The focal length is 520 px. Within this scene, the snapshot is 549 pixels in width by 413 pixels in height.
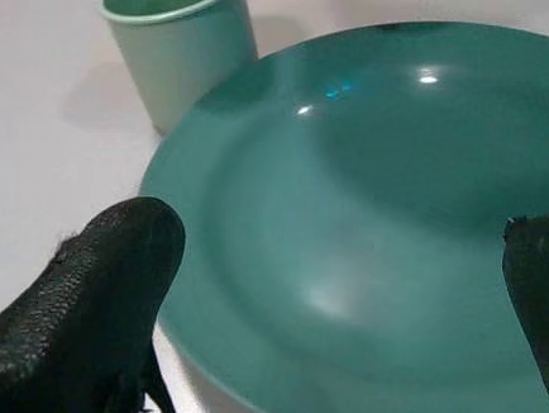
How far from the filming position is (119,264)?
7.6 cm

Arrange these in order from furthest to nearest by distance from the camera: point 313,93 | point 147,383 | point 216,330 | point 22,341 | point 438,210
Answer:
point 313,93 → point 438,210 → point 216,330 → point 147,383 → point 22,341

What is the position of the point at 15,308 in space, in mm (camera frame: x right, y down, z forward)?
(-33, 13, 68)

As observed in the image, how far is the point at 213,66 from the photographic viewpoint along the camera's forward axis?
0.919ft

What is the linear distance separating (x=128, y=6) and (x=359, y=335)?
0.762 ft

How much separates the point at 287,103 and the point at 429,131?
7.7 centimetres

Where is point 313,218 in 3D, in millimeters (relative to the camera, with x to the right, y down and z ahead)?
(18, 5, 235)

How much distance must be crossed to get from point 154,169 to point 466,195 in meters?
0.14

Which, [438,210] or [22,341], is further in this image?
[438,210]

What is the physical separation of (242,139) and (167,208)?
0.556 ft

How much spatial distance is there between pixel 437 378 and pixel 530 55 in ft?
0.58

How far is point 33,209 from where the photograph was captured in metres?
0.29

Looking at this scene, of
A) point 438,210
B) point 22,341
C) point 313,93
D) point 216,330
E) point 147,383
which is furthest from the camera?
point 313,93

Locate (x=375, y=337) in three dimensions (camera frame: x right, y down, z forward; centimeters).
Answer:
(3.7, 4.7, 18.8)

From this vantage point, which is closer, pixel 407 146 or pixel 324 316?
pixel 324 316

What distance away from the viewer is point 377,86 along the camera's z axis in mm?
288

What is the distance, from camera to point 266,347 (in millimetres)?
183

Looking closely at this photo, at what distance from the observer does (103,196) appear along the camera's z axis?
0.28m

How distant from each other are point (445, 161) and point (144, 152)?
168 mm

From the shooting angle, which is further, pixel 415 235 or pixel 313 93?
pixel 313 93

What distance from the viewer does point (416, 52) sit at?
0.28 meters

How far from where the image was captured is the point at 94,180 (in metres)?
0.29

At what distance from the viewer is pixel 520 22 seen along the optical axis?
32.8cm
